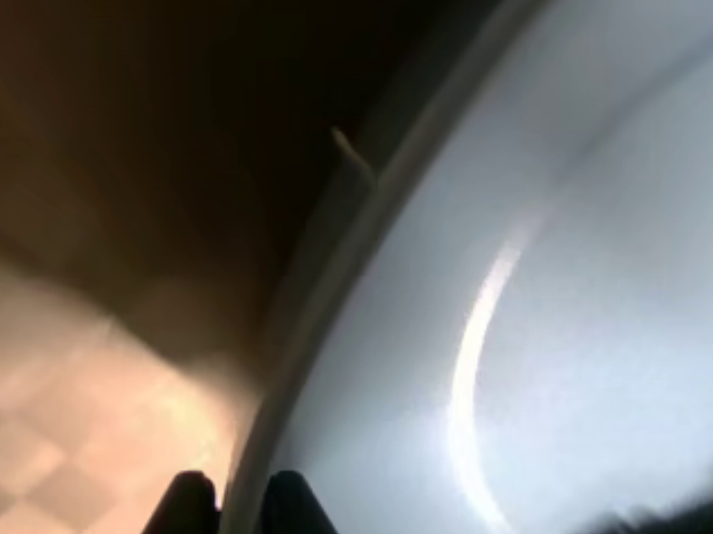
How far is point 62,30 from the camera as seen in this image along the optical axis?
0.081 m

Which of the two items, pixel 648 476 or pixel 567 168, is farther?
pixel 648 476

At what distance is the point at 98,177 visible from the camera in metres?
0.090

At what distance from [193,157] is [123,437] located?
0.048 metres

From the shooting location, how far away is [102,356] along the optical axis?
104 mm

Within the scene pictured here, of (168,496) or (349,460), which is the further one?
(349,460)

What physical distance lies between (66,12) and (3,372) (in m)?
0.053

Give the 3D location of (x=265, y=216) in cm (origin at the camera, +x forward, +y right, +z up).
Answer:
(9.8, -1.2, 0.7)

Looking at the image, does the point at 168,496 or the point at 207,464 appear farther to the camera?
the point at 207,464

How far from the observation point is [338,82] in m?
0.091

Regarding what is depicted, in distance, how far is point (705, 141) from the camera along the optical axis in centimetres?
10.0

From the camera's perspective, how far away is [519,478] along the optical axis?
12.2 centimetres

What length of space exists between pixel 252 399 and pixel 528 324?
0.042 metres

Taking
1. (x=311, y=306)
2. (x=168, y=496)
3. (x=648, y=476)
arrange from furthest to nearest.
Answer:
(x=648, y=476) → (x=311, y=306) → (x=168, y=496)

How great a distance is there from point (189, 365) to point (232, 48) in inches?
1.84

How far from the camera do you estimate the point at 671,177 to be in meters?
0.101

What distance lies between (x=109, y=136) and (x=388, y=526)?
75 mm

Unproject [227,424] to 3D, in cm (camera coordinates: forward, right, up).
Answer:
(11.4, -2.0, -2.5)

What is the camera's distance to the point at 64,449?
11.1 cm

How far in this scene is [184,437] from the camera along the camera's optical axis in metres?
0.113

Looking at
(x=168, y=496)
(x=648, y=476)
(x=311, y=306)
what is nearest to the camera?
(x=168, y=496)

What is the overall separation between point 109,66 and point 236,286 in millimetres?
34

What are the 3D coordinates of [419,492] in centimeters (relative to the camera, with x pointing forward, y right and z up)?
(11.9, 0.9, -3.5)
